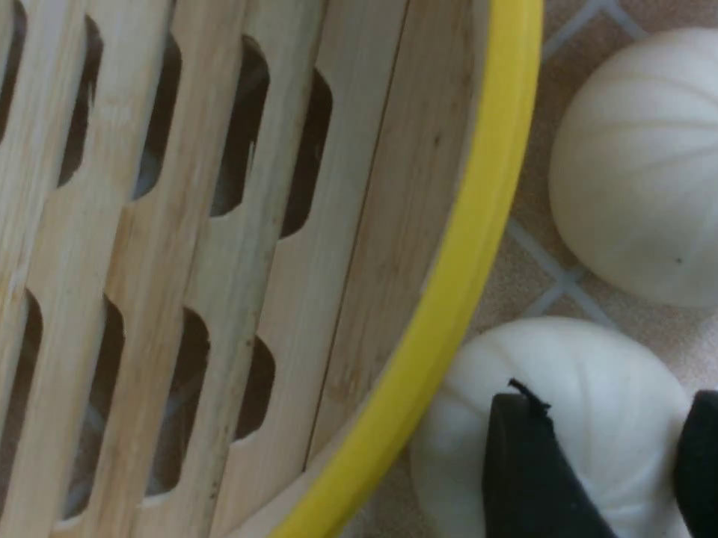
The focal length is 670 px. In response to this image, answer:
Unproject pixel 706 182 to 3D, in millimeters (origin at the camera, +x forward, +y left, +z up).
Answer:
(114, -58, 14)

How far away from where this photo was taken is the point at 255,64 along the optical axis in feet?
0.412

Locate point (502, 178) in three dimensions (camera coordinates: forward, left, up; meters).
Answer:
(0.084, -0.018, 0.011)

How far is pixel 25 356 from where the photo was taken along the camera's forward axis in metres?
0.123

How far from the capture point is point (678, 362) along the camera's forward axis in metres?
0.149

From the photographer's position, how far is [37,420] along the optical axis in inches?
4.82

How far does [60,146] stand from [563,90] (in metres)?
0.105

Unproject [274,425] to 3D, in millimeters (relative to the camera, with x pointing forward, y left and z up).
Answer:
(121, 15, -28)

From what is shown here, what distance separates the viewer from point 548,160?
151 millimetres

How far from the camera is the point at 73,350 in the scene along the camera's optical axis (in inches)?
4.84

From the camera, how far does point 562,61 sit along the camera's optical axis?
0.151 meters

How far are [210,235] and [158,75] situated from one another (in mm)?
31

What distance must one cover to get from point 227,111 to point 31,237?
0.043 metres

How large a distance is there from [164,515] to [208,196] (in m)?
0.059

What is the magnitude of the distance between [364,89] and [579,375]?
0.064 meters

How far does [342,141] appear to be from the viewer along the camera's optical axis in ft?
0.404

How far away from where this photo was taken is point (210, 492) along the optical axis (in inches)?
4.80

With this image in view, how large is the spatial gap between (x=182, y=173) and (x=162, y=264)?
0.056 feet
